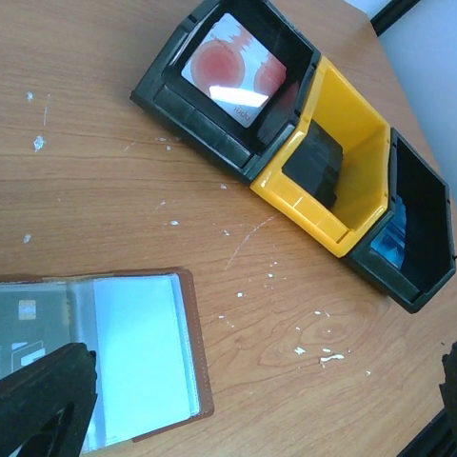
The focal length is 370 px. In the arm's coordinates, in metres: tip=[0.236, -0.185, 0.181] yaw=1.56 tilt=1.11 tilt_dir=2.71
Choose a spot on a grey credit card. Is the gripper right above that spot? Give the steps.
Grey credit card: pixel (13, 327)
Where the gripper would land: (80, 407)
Offset right in the image ~ -0.045 m
Offset up in the image ~ 0.036 m
Image right, in the arm's axes = (cos(yaw), sin(yaw)) = (cos(1.56), sin(1.56)) = (0.011, 1.000)
Image up, in the arm's axes = (-sin(yaw), cos(yaw)) = (-1.000, 0.011)
Move = offset right * image right + offset up * image up = -0.045 * (0.011, 1.000) + 0.036 * (-1.000, 0.011) = (-0.036, -0.045) m
Target = tip + move = (0.236, -0.185) + (-0.036, -0.045) = (0.200, -0.230) m
Distance to move = sqrt((-0.036)**2 + (-0.045)**2) = 0.058 m
Lined up (within 0.02 m)? 0.058 >= 0.02, so no
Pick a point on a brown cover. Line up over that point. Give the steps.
Brown cover: pixel (206, 402)
Where the gripper would land: (80, 407)
Offset right in the image ~ 0.078 m
Offset up in the image ~ 0.007 m
Image right, in the arm's axes = (cos(yaw), sin(yaw)) = (cos(1.56), sin(1.56)) = (0.011, 1.000)
Image up, in the arm's axes = (-sin(yaw), cos(yaw)) = (-1.000, 0.011)
Move = offset right * image right + offset up * image up = 0.078 * (0.011, 1.000) + 0.007 * (-1.000, 0.011) = (-0.006, 0.078) m
Target = tip + move = (0.236, -0.185) + (-0.006, 0.078) = (0.230, -0.107) m
Distance to move = sqrt((-0.006)**2 + 0.078**2) = 0.078 m
Lined up to begin with (within 0.02 m)? 0.078 >= 0.02, so no
